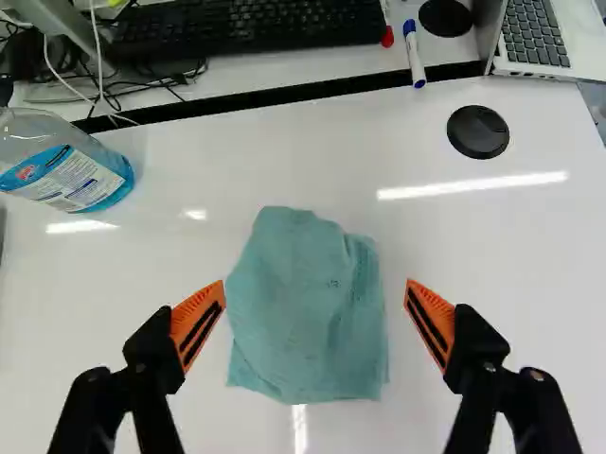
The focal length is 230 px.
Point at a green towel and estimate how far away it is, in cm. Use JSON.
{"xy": [308, 313], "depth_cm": 25.7}
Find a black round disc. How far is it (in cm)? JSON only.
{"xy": [478, 130], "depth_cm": 33.1}
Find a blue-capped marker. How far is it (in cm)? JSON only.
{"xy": [415, 52], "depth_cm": 34.4}
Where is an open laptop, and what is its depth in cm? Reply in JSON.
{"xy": [538, 37], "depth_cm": 33.9}
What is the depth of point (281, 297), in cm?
26.6
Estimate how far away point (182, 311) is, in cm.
13.3
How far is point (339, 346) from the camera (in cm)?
25.6
